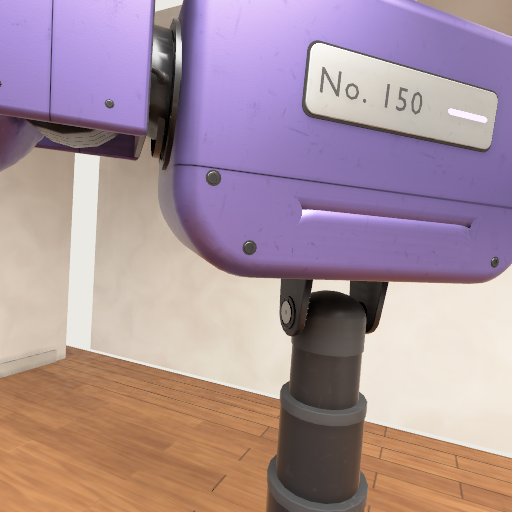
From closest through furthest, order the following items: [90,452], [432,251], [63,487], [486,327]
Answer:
[432,251]
[63,487]
[90,452]
[486,327]

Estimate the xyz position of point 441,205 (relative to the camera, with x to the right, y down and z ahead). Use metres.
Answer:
(0.227, -0.062, 0.444)

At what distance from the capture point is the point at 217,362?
2.840 metres

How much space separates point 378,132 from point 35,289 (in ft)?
10.156

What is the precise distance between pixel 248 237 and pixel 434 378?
2266 mm

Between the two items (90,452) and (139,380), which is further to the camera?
(139,380)

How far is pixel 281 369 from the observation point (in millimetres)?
2616

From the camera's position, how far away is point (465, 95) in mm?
430

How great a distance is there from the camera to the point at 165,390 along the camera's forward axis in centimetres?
259.5

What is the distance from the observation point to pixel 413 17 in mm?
395

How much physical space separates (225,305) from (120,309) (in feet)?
3.560

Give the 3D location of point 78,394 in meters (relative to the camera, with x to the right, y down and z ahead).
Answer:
(-1.194, 0.931, 2.442)

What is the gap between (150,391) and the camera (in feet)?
8.407

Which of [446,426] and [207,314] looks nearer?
[446,426]

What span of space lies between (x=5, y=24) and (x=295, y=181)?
0.265 meters

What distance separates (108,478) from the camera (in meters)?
1.620

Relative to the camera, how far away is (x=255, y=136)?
35.4 centimetres

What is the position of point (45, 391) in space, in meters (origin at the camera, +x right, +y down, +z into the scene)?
(-1.423, 0.916, 2.456)

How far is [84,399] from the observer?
237.5 cm

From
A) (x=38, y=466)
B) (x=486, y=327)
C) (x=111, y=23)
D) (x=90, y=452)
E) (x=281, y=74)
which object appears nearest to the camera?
(x=111, y=23)

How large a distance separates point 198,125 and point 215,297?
2.563 metres

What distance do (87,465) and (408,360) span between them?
1857 millimetres

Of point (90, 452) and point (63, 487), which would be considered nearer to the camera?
point (63, 487)
